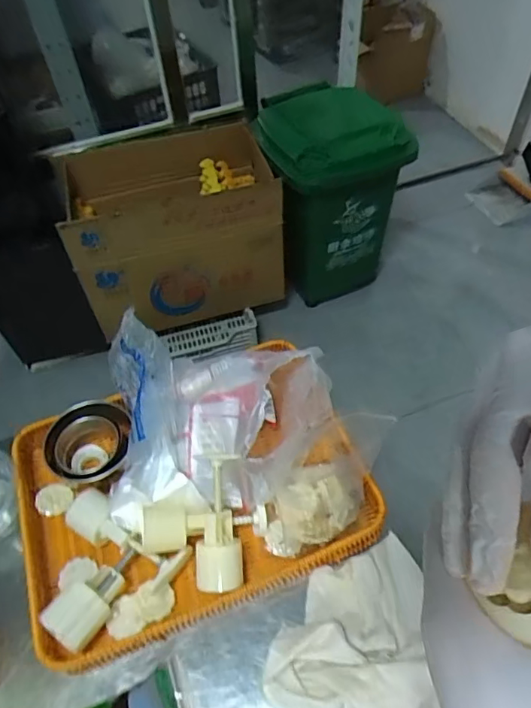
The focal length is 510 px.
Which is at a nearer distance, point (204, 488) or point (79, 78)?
point (204, 488)

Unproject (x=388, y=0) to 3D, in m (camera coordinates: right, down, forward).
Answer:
(0.577, -1.661, 2.399)

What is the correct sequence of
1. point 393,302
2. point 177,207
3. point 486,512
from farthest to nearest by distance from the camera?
point 393,302 → point 177,207 → point 486,512

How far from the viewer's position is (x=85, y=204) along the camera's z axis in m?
1.538

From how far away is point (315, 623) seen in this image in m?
0.538

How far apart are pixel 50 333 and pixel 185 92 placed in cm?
89.5

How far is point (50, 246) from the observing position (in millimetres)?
1506

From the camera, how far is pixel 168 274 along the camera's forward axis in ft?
4.901

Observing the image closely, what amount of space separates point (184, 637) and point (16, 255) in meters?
1.252

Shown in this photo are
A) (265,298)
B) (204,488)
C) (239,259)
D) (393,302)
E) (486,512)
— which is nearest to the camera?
(486,512)

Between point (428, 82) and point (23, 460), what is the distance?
2.577 m

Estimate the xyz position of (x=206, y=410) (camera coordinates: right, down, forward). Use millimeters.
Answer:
(-72, 69, 620)

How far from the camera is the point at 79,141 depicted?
5.247ft

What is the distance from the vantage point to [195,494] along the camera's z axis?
582 millimetres

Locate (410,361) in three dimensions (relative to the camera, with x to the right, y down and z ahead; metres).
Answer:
(0.528, 0.029, 1.862)

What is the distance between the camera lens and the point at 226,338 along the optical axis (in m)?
1.699

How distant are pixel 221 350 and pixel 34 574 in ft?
3.728

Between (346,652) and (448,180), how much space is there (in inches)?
85.26

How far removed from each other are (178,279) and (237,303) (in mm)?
241

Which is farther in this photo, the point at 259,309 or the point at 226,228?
the point at 259,309

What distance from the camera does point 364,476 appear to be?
0.588 meters

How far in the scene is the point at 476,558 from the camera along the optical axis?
0.655ft

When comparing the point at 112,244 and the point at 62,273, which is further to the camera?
the point at 62,273
